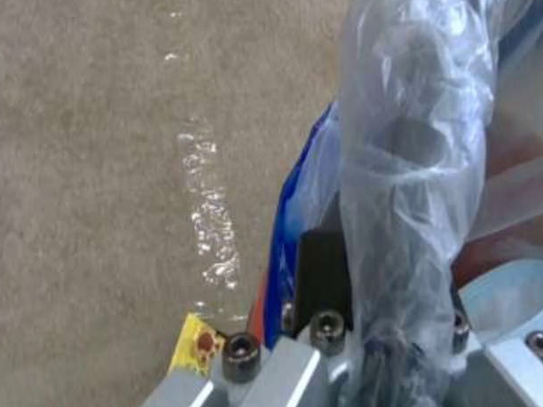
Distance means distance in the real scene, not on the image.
distance from point (147, 238) to point (53, 297):
96 millimetres
point (267, 76) z-depth:
598 millimetres
camera-to-point (94, 12) distance:
567 millimetres
est. distance point (8, 381) to point (267, 76):
387 millimetres
estimated depth of point (289, 388):
80 millimetres
point (147, 238) z distance from camera:
478 millimetres
point (53, 297) distance from lens:
436 millimetres
